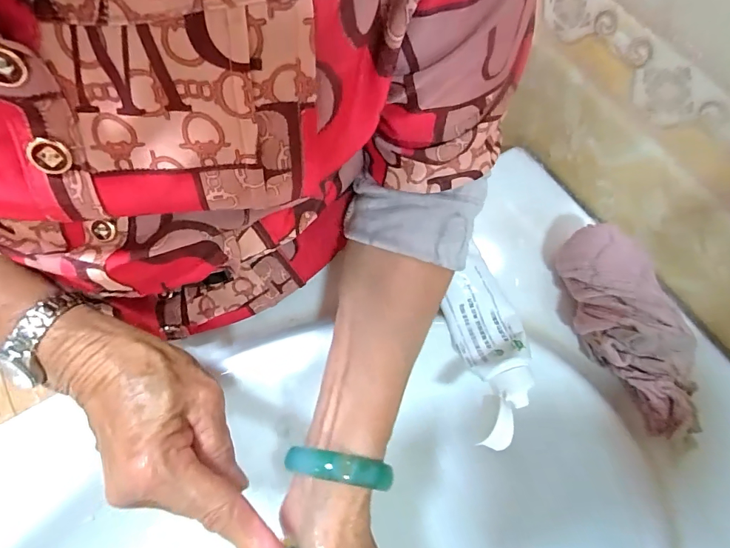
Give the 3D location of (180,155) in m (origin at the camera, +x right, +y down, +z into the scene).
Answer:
(-0.068, -0.043, 0.152)

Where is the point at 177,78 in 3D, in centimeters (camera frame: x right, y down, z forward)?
(-6.2, -6.4, 13.6)

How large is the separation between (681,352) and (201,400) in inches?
12.46

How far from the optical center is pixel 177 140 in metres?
0.15

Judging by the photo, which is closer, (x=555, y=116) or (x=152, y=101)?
(x=152, y=101)

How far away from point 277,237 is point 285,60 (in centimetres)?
11.5

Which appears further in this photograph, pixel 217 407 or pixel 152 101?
pixel 217 407

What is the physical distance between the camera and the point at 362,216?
0.27 metres

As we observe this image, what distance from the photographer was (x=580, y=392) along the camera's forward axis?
12.08 inches

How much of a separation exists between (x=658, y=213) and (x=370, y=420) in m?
0.29

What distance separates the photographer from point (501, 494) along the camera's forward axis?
33.3 centimetres

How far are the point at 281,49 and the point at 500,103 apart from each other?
0.402 feet

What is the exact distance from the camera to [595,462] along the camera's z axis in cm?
29.5

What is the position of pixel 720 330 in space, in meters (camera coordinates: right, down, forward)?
(0.291, 0.046, 0.338)

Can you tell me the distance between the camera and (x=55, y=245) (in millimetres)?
203

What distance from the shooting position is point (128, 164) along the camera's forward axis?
0.499 ft

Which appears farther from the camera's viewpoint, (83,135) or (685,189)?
(685,189)

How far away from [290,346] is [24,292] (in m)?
0.17

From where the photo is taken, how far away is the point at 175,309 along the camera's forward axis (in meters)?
0.28

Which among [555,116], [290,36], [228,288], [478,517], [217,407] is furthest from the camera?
[555,116]

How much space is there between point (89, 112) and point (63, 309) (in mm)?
125

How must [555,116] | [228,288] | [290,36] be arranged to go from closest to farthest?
[290,36], [228,288], [555,116]

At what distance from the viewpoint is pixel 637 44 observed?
29.2cm
